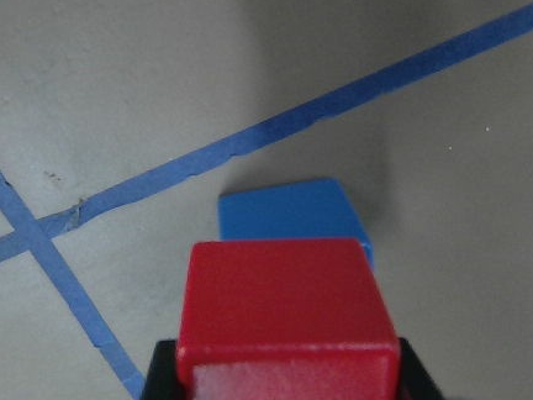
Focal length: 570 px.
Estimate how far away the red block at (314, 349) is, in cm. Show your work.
Physical size ≈ 5.1 cm
Edges: (177, 349), (397, 349)
Apparent size = 397 − 177 = 220 px
Depth = focal length × physical size ÷ apparent size = 570 × 5.1 ÷ 220 = 13.2 cm
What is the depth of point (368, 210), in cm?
23.5
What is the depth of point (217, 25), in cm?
20.0
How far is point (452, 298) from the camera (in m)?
0.26
